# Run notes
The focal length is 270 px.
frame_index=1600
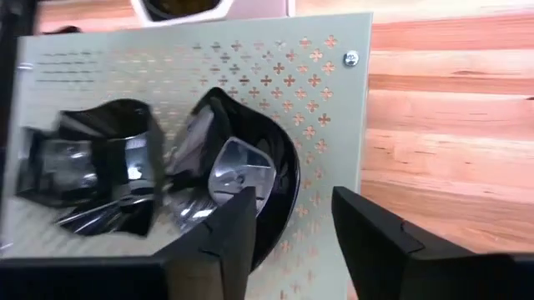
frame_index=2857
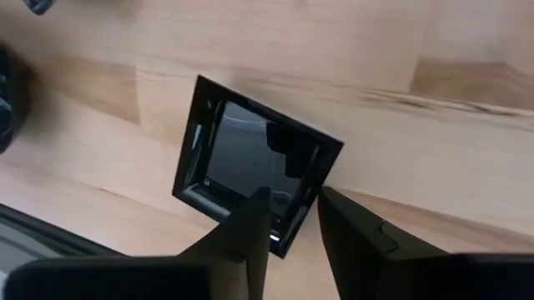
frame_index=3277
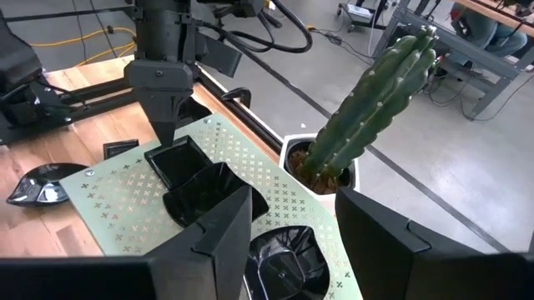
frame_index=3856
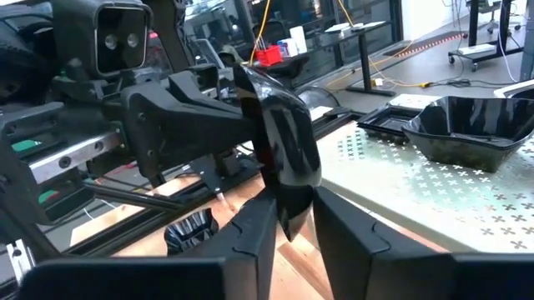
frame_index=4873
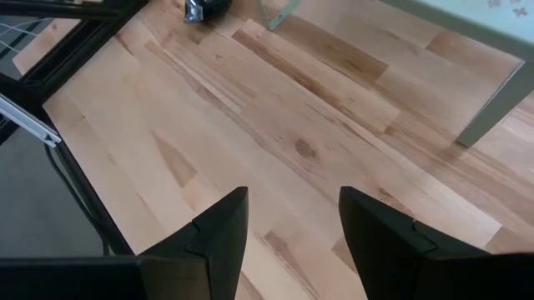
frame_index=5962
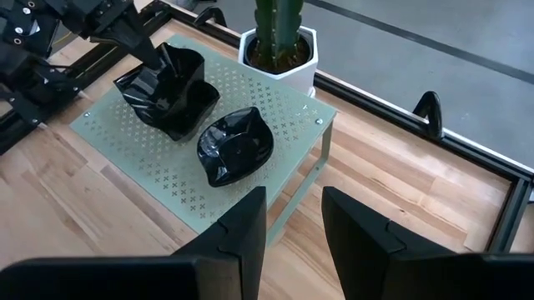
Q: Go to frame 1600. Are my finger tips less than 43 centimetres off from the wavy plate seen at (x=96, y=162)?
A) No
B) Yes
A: B)
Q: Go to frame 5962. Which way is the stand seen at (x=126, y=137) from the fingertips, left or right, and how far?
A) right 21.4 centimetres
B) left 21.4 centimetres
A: B)
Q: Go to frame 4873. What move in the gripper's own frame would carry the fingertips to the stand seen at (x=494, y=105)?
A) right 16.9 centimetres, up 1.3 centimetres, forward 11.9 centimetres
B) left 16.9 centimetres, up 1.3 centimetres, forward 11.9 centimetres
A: A)
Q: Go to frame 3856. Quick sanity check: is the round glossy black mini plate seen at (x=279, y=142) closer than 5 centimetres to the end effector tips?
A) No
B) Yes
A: B)
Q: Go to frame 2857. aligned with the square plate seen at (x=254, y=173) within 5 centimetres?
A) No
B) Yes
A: B)
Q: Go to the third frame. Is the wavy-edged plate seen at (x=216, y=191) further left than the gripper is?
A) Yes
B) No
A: A)
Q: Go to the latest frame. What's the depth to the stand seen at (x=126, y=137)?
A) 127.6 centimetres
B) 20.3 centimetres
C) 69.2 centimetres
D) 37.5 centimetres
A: D)
